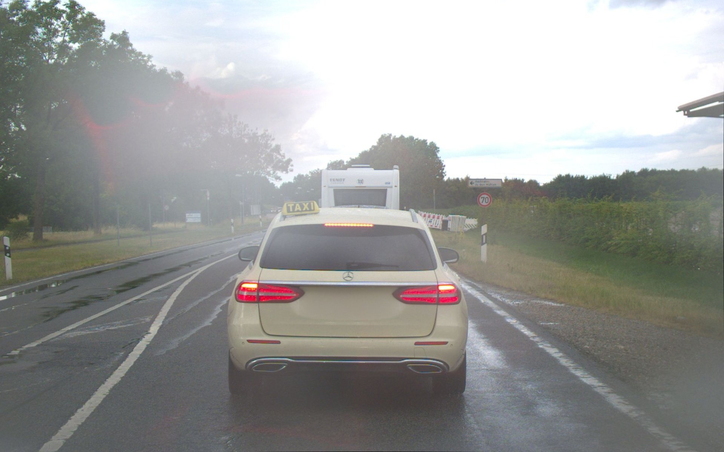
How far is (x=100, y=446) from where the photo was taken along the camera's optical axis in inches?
315

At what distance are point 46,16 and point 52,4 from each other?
35.8 inches

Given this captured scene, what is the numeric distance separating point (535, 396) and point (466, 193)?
141 ft

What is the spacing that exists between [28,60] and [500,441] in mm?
48533

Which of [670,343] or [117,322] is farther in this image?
[117,322]

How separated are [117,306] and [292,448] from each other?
11.3 meters

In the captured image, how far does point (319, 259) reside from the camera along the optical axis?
29.7 ft

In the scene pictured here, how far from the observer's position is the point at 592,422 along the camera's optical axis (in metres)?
8.85

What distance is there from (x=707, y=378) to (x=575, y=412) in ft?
10.5

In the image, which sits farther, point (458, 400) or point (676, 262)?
point (676, 262)

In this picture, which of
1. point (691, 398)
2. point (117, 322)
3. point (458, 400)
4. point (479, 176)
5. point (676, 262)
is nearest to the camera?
point (458, 400)

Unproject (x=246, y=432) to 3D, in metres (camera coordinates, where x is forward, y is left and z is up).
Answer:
(8.65, 0.76, -1.41)

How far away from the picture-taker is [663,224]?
34.2 metres

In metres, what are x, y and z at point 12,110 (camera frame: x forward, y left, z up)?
(60.16, 16.18, 5.12)

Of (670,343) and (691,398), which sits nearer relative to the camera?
(691,398)

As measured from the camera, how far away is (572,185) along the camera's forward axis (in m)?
52.3

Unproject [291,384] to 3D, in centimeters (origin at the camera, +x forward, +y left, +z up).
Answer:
(896, 47, -112)

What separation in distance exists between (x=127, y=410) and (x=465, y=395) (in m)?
2.48

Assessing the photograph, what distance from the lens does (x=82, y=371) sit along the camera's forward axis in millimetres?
11718

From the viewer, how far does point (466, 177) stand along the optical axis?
174 ft

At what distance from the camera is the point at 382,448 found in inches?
328

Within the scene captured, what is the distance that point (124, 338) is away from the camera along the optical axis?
14.5 m

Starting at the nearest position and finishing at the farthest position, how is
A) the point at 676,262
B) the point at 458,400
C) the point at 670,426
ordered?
the point at 670,426, the point at 458,400, the point at 676,262
